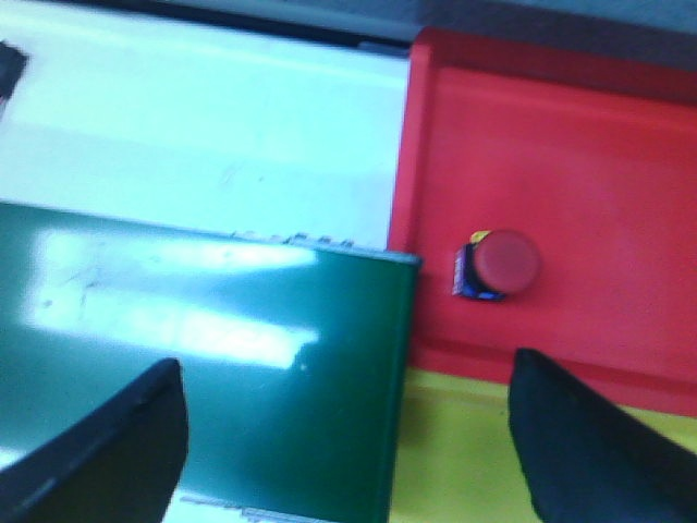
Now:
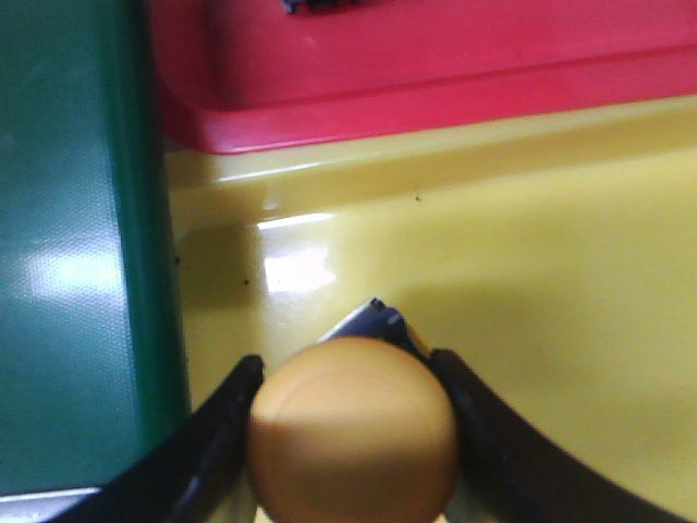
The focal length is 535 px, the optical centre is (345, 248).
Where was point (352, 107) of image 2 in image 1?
[487, 363]
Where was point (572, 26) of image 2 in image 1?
[602, 345]
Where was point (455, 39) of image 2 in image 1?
[540, 332]
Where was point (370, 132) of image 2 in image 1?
[494, 380]
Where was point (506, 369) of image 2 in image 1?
out of view
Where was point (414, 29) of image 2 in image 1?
[519, 320]
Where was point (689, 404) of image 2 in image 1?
out of view
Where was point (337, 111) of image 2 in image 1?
[478, 363]
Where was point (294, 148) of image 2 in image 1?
[452, 376]
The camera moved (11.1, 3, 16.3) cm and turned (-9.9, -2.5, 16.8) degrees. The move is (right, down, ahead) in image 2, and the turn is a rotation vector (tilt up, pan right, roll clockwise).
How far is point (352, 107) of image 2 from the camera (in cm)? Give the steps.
Same point in image 1: (487, 363)
Lens distortion: small
Corrected for the turn = (487, 363) rotated by (9.9, 2.5, -16.8) degrees = (524, 222)
Shift in x = 524 - 352 = 172 px
Pixels from centre = 524 - 345 = 179 px
Depth = (focal length · move right - pixels from centre · move ahead) / shift = (535 · 11.1 - 179 · 16.3) / 172 = (5938.5 - 2917.7) / 172 = 3020.8 / 172 = 17.6 cm
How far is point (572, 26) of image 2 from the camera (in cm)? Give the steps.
Same point in image 1: (602, 345)
Lens distortion: small
Corrected for the turn = (602, 345) rotated by (9.9, 2.5, -16.8) degrees = (634, 171)
Shift in y = 171 - 26 = 145 px
Pixels from centre = 171 - 248 = -77 px
Depth = (focal length · move down - pixels from centre · move ahead) / shift = (535 · 3 - (-77) · 16.3) / 145 = (1605 - (-1255.1)) / 145 = 2860.1 / 145 = 19.7 cm
